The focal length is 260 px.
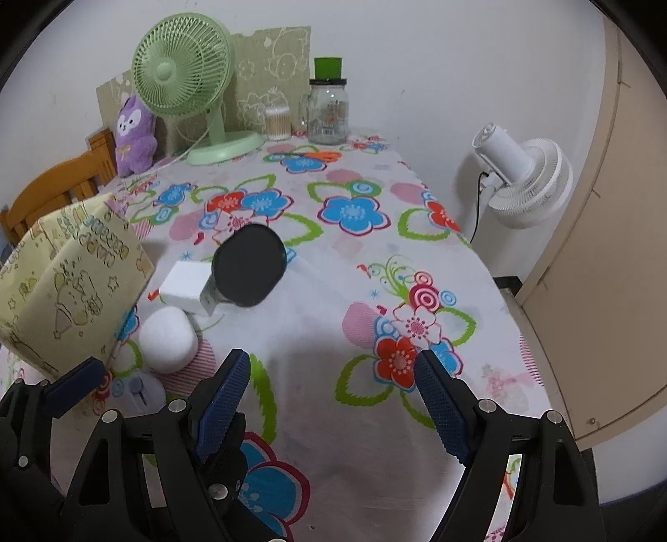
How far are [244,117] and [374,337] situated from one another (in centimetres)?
61.4

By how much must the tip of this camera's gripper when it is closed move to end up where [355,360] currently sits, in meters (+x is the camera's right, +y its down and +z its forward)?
(0.015, 0.015, 0.041)

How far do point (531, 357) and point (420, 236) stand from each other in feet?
0.555

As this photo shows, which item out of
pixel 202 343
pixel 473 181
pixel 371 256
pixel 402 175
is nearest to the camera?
pixel 202 343

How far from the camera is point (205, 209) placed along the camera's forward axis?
300 millimetres

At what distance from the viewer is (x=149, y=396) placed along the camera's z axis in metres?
0.134

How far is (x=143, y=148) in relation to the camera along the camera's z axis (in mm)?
420

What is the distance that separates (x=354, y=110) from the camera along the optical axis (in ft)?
1.743

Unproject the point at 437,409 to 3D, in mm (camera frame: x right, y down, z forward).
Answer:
(42, 49, 87)

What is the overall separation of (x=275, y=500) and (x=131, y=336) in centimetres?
17.7

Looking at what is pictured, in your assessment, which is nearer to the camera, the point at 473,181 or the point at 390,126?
the point at 390,126

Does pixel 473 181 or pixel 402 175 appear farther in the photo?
pixel 473 181

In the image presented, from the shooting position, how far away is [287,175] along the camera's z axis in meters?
0.364

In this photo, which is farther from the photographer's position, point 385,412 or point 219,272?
point 219,272

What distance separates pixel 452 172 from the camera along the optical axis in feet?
2.211

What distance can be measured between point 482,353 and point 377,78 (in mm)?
629

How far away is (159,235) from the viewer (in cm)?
26.8

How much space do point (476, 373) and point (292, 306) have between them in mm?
151

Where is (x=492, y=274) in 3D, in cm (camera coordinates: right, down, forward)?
(78.5, -5.5, 107.4)

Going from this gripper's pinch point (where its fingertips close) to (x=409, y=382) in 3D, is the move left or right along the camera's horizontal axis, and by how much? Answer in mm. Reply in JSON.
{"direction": "right", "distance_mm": 51}

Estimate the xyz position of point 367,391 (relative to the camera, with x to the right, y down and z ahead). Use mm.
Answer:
(23, 68, 155)

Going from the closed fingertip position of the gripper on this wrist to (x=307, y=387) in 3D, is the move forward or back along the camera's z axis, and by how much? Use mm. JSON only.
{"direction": "forward", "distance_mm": 27}

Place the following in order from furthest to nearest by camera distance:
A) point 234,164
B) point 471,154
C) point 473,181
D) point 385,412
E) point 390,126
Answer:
point 473,181, point 471,154, point 390,126, point 234,164, point 385,412

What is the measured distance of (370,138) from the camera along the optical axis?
508 millimetres

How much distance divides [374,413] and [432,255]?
166 mm

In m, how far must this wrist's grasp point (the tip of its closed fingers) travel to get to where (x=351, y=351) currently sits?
0.048

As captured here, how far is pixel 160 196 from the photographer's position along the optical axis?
34.5 cm
